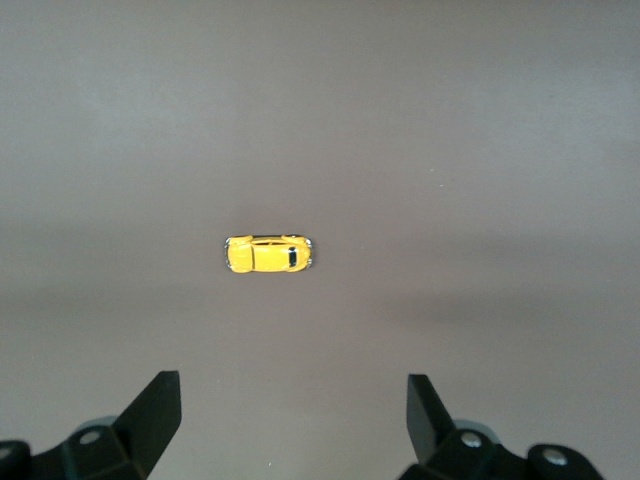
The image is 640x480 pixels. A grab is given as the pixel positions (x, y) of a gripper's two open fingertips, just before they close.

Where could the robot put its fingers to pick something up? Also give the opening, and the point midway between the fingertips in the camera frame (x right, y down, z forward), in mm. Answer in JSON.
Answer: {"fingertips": [[268, 229], [271, 274]], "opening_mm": 60, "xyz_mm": [-68, 14, 503]}

